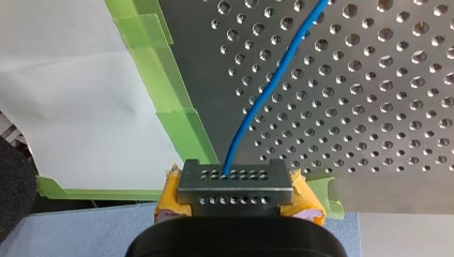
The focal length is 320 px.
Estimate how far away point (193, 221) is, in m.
0.087
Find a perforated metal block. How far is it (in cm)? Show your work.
Location: (247, 193)
Edge pixels: (178, 187), (291, 187)
Span in pixels = 291 - 178 = 113 px
Physical span ≈ 3.8 cm
Depth = focal length * physical span / span in pixels = 320 * 3.8 / 113 = 10.8 cm
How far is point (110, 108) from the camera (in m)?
0.336
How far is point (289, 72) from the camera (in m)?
0.250
